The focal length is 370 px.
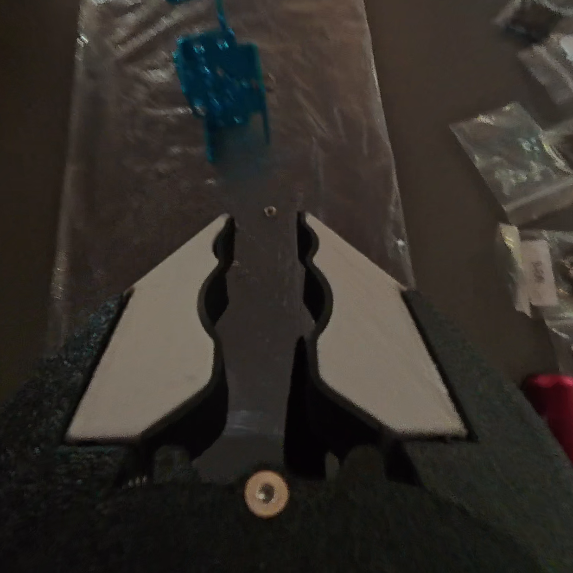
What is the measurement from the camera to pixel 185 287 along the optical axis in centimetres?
9.5

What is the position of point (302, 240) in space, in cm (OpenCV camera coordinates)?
(0.5, -1.6, 12.8)

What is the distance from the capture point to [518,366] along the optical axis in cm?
16.5

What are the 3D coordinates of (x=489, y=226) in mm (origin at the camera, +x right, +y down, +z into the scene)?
(96, -29, 179)

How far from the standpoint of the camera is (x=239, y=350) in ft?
0.562

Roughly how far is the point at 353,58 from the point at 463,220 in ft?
0.364

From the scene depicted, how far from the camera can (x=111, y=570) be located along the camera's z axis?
47mm

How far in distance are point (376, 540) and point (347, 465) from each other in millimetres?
11

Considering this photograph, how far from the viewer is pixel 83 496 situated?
0.056 m

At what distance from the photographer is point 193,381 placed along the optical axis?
7.3 centimetres

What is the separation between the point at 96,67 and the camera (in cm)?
21.1

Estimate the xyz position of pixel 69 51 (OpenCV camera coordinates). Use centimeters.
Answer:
(-13.5, -14.7, 21.5)

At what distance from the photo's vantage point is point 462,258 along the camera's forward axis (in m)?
0.176

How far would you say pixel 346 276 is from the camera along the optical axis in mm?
101
